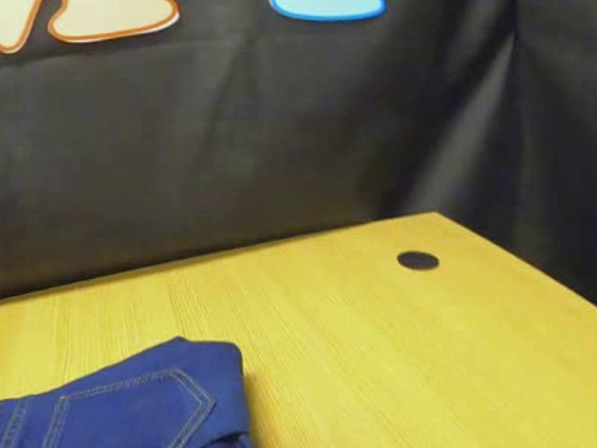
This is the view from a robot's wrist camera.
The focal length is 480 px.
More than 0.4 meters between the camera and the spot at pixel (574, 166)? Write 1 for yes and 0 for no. 1
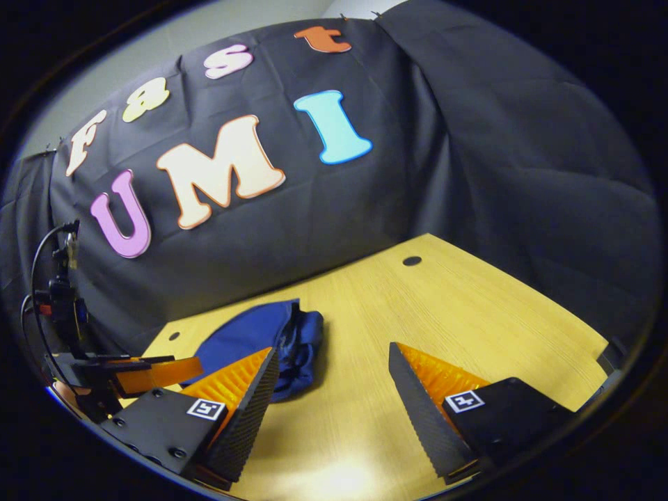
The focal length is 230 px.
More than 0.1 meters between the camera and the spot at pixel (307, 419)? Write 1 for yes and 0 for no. 1
